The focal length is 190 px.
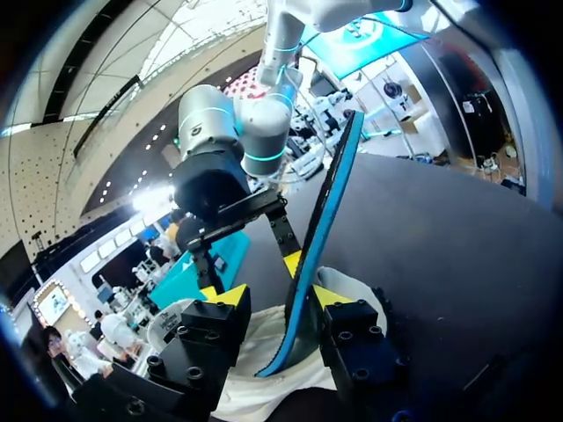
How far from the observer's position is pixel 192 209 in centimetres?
18.0

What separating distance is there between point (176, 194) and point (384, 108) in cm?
243.0

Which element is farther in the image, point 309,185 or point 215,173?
point 309,185

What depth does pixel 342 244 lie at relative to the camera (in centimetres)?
35.3

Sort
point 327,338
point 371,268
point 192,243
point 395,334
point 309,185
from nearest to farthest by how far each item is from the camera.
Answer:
point 327,338 → point 395,334 → point 192,243 → point 371,268 → point 309,185

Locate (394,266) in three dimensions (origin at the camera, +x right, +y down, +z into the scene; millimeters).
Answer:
(162, 73, 221)

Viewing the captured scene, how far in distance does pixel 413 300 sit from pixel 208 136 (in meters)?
0.326

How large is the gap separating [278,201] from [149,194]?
7030mm

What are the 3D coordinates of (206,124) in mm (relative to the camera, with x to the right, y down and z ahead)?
(-104, -129, 226)

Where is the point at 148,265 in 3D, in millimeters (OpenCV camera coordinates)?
(-4293, 1646, 4790)

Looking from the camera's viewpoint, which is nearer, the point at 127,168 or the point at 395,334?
the point at 395,334

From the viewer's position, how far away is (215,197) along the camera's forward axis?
0.602 feet

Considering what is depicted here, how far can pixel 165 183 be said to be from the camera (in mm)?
5715

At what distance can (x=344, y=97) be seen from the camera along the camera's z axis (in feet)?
7.674

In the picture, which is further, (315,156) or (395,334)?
(315,156)

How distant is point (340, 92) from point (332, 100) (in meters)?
0.208

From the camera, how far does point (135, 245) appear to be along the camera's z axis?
4.948m

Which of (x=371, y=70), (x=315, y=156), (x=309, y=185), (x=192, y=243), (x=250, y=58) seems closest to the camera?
(x=192, y=243)

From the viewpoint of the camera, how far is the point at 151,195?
17.915 ft

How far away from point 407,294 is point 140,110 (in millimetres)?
7323

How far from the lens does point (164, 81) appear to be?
4083 millimetres

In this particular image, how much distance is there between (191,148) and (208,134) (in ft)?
0.096

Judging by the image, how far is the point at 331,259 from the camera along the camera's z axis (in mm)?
340
